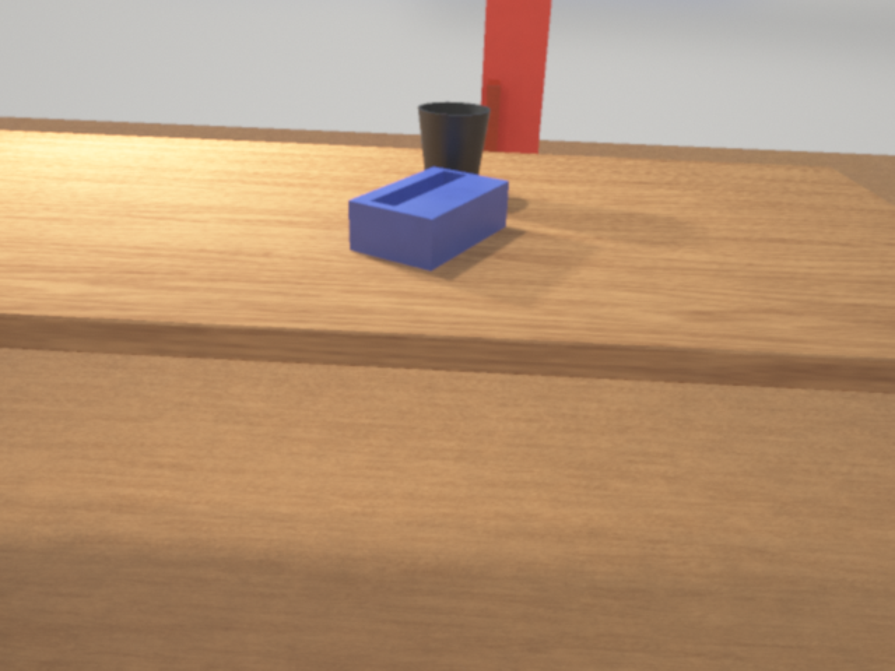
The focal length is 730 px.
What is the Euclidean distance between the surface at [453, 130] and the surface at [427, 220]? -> 189 millimetres
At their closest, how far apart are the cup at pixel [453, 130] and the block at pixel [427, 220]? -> 21 millimetres
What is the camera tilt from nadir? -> 63 deg
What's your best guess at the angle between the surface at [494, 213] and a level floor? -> 90 deg
